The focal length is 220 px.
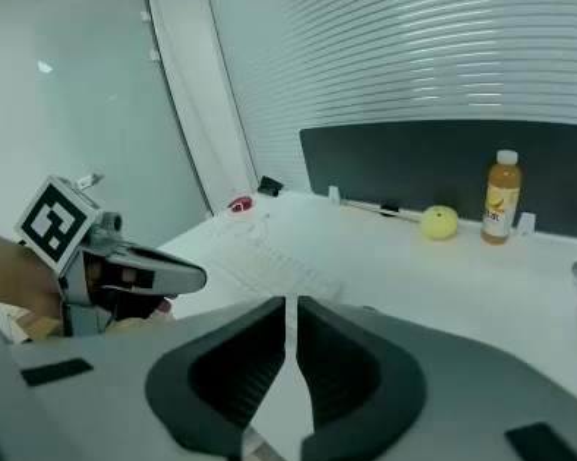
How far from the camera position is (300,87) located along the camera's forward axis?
21.37 inches

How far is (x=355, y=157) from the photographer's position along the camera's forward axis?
0.539 meters

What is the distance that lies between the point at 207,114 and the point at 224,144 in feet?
0.994

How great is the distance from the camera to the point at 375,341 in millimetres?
69

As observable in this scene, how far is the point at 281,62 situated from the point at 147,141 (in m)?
1.224

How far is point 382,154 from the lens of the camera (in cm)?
48.1

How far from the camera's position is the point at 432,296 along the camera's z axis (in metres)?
0.328

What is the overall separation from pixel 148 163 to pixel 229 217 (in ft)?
3.481

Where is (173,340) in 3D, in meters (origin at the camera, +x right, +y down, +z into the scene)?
(-0.038, 0.038, 0.068)

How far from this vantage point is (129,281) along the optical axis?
19.2 centimetres

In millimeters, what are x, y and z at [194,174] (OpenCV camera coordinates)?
(-714, -405, 1559)

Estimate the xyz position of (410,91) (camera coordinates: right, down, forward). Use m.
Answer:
(0.257, -0.283, 0.368)

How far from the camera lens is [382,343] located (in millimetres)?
68

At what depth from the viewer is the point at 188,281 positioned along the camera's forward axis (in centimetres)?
21.7

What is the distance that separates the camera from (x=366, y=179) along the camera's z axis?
0.551 meters

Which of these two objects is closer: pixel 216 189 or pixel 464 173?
pixel 464 173

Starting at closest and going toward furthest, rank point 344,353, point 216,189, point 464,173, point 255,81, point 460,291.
point 344,353 < point 460,291 < point 464,173 < point 255,81 < point 216,189

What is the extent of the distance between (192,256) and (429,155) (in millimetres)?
639

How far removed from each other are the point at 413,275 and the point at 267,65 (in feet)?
2.298

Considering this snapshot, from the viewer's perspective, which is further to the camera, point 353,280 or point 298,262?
point 298,262

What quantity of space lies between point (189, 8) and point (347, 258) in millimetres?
1993

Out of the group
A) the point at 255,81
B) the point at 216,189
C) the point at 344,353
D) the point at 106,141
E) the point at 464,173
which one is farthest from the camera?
the point at 216,189

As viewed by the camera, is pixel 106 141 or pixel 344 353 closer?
pixel 344 353
